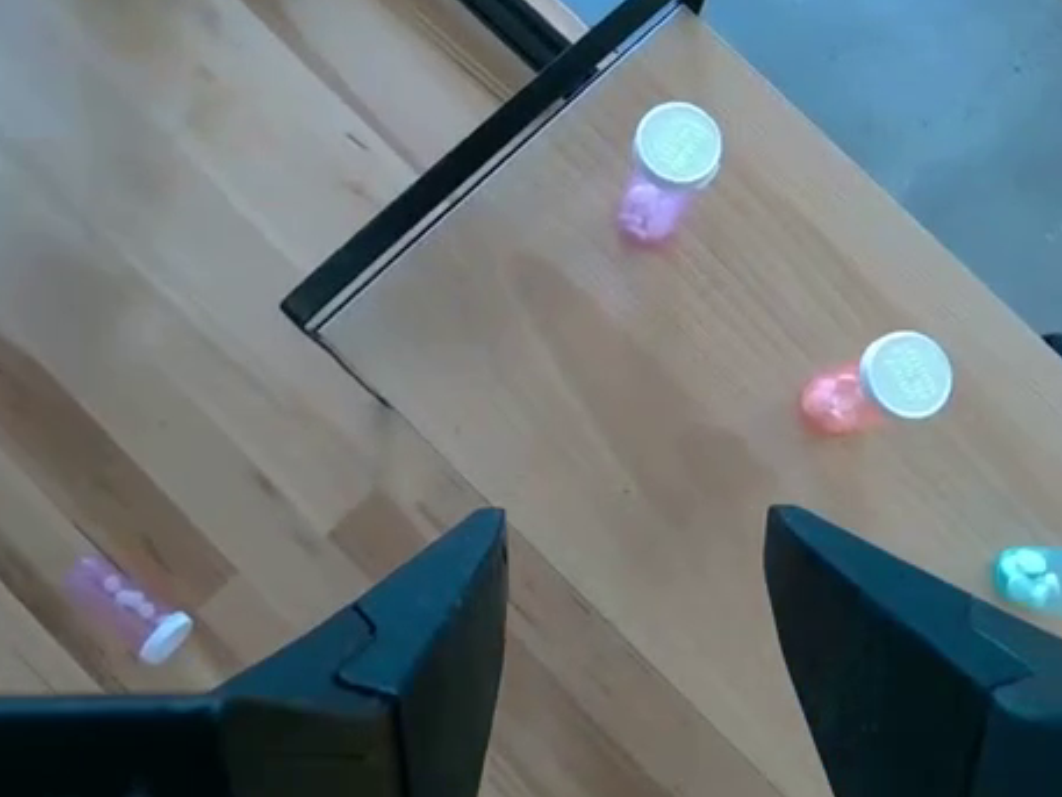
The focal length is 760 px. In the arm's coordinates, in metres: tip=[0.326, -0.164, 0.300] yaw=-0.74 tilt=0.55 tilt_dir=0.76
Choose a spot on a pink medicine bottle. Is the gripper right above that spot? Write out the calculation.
Pink medicine bottle: at (679, 138)
Going straight down, the gripper lands at: (589, 546)
Offset right in the picture ≈ 0.024 m
Offset up in the picture ≈ 0.122 m
Picture right, in the arm's axes = (cos(yaw), sin(yaw)) = (cos(-0.74), sin(-0.74)) = (0.738, -0.674)
Picture up, in the arm's axes = (-sin(yaw), cos(yaw)) = (0.674, 0.738)
Move = offset right * picture right + offset up * picture up = 0.024 * (0.738, -0.674) + 0.122 * (0.674, 0.738) = (0.100, 0.074) m
Goal = tip + move = (0.326, -0.164) + (0.100, 0.074) = (0.426, -0.090) m
Distance to move = sqrt(0.100^2 + 0.074^2) = 0.124 m
Lined up (within 0.02 m)? 0.124 >= 0.02, so no
